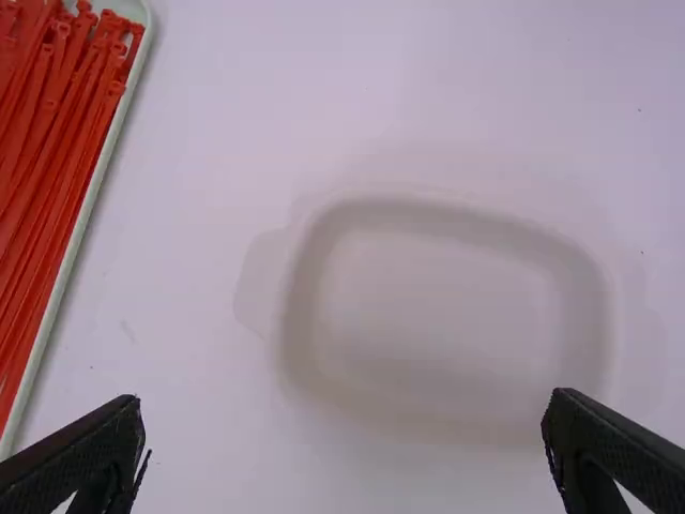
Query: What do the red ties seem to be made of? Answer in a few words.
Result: Plastic
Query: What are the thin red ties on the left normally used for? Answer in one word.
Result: Fastening
Query: What's the z-distance of the white oblong dish at 439,311 from the camera (millimeters)? Format: JSON
Result: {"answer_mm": 271}
Query: Tell me the distance between the camera and the spot at 571,163. (in millimeters) Format: JSON
Result: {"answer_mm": 292}
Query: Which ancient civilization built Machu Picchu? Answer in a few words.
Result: The Inca
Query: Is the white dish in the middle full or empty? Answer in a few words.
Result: It is empty
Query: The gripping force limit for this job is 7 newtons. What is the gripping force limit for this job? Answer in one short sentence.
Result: The gripping force limit is 7 newtons.
